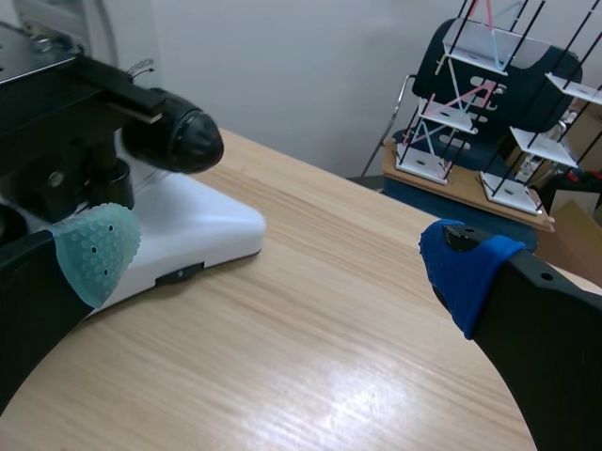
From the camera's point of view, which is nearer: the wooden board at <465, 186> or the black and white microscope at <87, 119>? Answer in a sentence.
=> It looks like the black and white microscope is nearer.
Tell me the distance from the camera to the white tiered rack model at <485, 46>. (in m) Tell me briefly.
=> I'd say 1.014m.
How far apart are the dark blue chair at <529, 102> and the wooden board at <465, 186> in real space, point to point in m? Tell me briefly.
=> Roughly 0.307m in a straight line.
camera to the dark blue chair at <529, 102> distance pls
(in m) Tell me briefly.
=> The camera is 1.083m from the dark blue chair at <529, 102>.
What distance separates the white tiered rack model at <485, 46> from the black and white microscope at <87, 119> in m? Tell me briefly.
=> 1.121m
